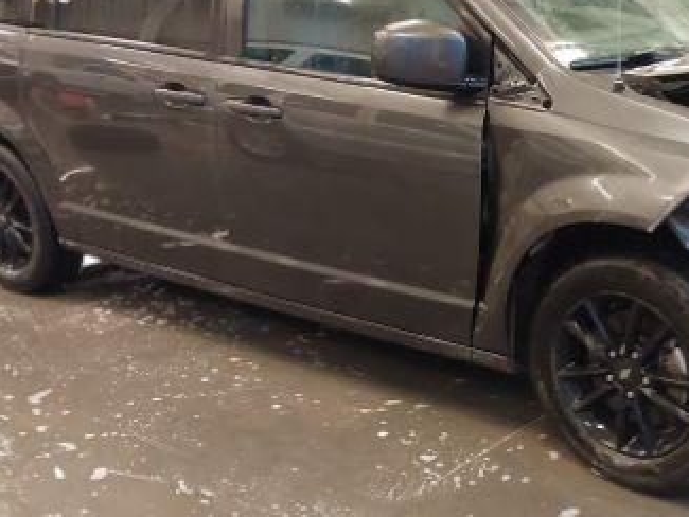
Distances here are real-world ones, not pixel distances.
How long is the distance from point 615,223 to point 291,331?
1821mm

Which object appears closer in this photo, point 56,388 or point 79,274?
point 56,388

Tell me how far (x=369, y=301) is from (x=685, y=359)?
1.05 metres

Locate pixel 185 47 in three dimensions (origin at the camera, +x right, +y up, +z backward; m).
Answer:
(-0.54, 0.73, -3.60)

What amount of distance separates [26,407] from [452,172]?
5.72 ft

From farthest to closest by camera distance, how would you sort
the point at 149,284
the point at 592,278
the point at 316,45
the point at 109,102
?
the point at 149,284 → the point at 109,102 → the point at 316,45 → the point at 592,278

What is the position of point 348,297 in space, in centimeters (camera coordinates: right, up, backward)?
(2, -13, -333)

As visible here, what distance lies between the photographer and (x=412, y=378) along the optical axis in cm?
361

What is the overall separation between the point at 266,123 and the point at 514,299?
39.7 inches

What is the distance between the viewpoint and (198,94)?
3.53 m

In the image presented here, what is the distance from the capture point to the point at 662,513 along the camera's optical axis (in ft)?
8.85

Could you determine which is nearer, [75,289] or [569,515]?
[569,515]

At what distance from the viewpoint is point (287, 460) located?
124 inches

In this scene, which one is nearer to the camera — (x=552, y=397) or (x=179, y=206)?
(x=552, y=397)

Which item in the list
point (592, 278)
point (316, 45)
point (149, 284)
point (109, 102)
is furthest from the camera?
point (149, 284)

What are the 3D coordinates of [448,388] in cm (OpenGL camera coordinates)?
(36, -45, -351)

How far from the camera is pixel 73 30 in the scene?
4035 mm

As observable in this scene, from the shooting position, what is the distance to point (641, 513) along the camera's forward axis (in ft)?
8.88

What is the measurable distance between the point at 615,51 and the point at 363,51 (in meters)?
0.77

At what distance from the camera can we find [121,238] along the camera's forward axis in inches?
161

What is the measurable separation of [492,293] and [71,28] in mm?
2081

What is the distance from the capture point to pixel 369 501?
2.90 m

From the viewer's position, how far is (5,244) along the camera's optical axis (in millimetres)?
4809
